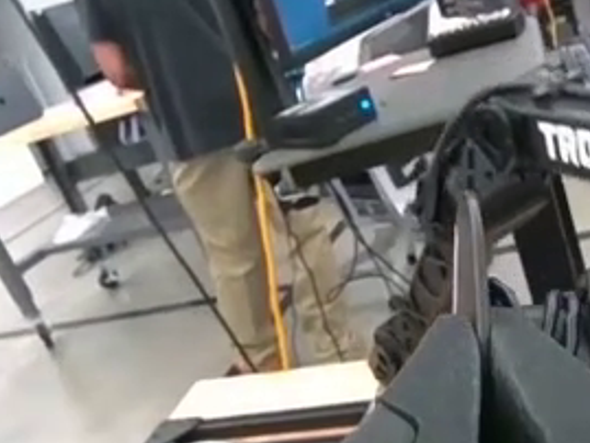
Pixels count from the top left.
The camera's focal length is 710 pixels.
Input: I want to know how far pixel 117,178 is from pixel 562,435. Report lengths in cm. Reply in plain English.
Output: Straight-line distance, pixel 117,178 to pixel 562,435: 394.6 cm.
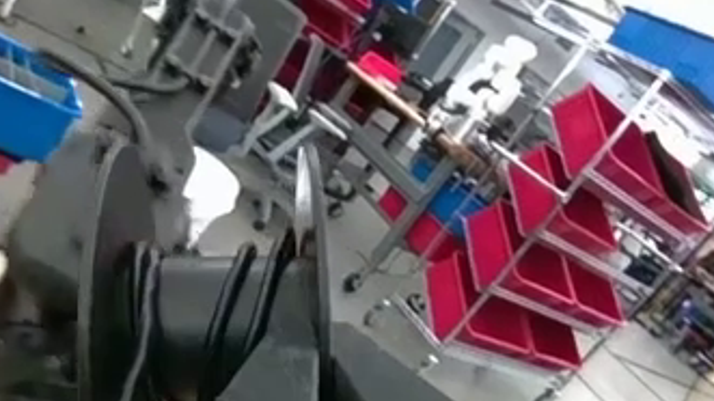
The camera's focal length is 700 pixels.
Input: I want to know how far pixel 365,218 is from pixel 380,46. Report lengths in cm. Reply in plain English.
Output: Straight-line distance, pixel 365,218 to pixel 380,46: 122.1 cm.
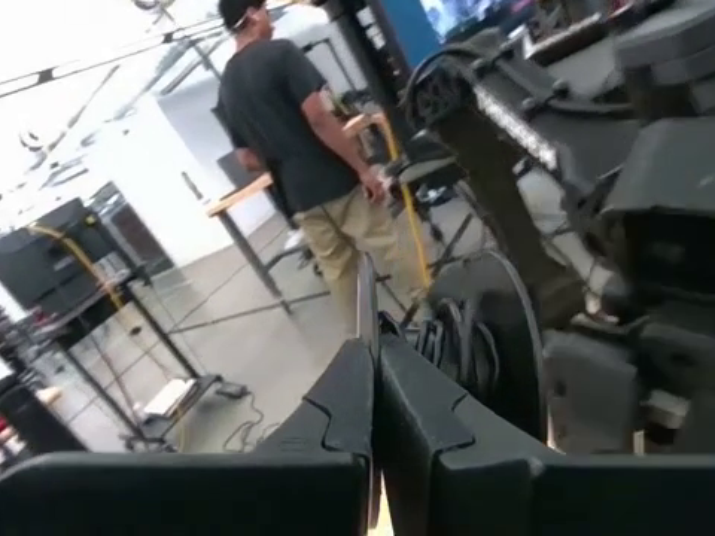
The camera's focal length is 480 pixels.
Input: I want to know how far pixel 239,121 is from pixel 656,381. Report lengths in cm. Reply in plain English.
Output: Straight-line distance, pixel 239,121 to pixel 656,381: 174.5 cm.
